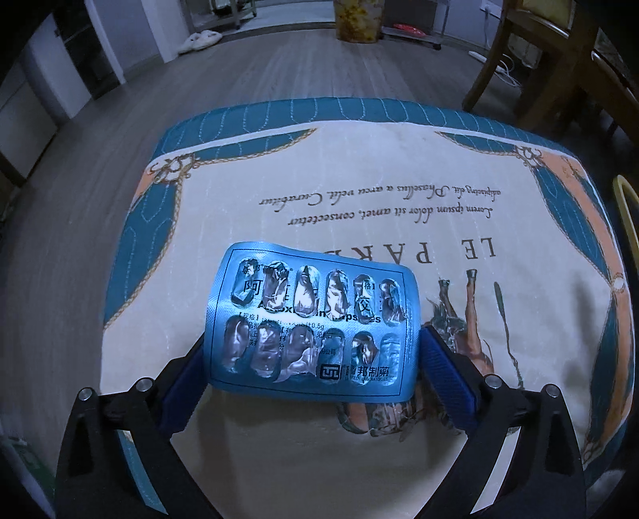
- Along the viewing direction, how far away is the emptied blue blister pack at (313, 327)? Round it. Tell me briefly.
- Roughly 4 inches from the viewpoint.
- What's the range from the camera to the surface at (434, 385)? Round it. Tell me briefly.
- Roughly 3 inches.
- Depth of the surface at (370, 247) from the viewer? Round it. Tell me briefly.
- It's about 5 inches away.
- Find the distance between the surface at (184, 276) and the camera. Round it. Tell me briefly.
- Maybe 5 inches.
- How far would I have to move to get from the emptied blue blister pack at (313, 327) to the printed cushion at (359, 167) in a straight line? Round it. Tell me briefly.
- About 4 inches.
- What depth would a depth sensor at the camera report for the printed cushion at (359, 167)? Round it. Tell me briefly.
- It's roughly 6 inches from the lens.
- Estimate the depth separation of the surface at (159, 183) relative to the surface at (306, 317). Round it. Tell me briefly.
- About 2 inches.
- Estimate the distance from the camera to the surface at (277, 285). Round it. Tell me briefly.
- 4 inches, roughly.
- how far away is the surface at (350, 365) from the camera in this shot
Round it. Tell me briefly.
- About 4 inches from the camera.
